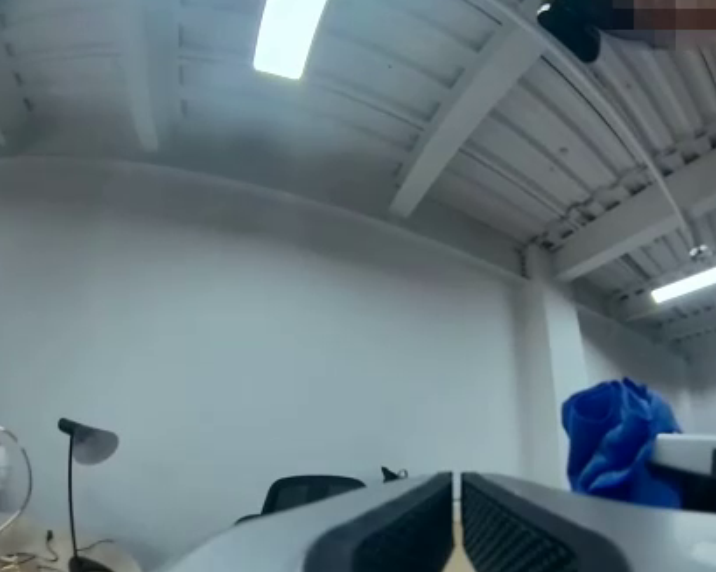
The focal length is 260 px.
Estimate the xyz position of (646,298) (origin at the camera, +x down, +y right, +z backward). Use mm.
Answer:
(-60, 3255, -1910)

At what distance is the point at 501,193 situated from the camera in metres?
1.82

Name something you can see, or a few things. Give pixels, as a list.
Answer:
- cloth (615, 432)

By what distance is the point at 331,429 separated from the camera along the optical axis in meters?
1.22

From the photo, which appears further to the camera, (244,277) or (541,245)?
(541,245)

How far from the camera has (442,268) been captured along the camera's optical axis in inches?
72.38

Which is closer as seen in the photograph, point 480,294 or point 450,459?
point 450,459

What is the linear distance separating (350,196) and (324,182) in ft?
0.62

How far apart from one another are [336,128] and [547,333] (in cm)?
204.5

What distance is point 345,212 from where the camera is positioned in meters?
1.74

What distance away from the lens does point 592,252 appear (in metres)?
1.61

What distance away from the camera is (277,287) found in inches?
58.11

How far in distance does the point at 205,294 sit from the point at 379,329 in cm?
93.9

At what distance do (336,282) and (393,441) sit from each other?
948 millimetres

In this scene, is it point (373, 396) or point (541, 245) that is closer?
point (373, 396)

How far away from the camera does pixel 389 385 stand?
1.39 m

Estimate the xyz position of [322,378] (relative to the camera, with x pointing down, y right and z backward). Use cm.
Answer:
(46.4, -19.3, -132.9)

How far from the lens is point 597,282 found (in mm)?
2135
